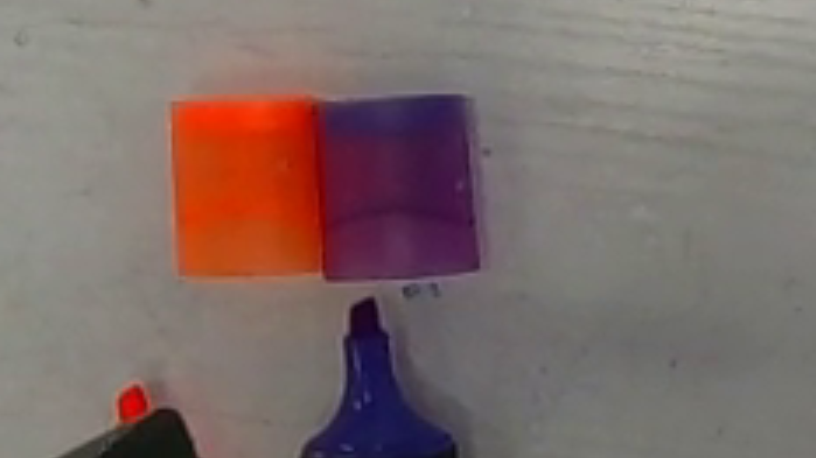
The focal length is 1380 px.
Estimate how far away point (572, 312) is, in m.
0.242
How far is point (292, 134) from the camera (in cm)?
23.1
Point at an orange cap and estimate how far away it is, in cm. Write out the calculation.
Pixel: (243, 152)
Edges: (242, 100), (249, 275)
Size in pixels = √((249 − 242)² + (275 − 100)²) = 175 px
True size ≈ 3.0 cm
Depth = focal length × true size / size in pixels = 1380 × 3.0 / 175 = 23.7 cm
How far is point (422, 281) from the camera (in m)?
0.244
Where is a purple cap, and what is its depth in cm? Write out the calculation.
Pixel: (390, 152)
Edges: (393, 100), (402, 278)
Size in pixels = √((402 − 393)² + (278 − 100)²) = 178 px
True size ≈ 3.0 cm
Depth = focal length × true size / size in pixels = 1380 × 3.0 / 178 = 23.3 cm
